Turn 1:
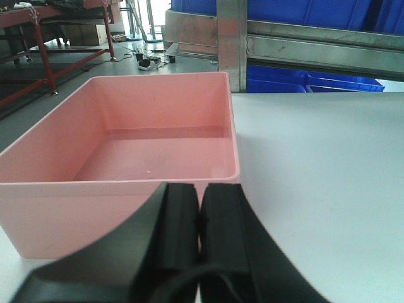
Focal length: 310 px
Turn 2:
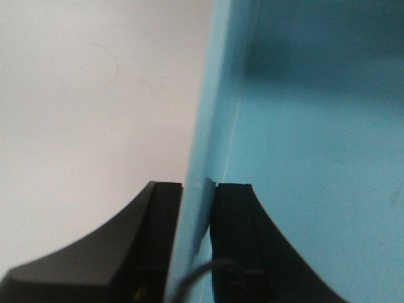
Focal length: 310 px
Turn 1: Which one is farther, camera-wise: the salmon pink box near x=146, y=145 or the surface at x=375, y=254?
the salmon pink box near x=146, y=145
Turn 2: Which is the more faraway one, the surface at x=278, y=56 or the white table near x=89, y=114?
the white table near x=89, y=114
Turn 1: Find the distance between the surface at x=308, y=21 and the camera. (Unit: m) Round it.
0.70 metres
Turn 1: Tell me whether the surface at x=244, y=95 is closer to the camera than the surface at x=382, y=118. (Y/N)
N
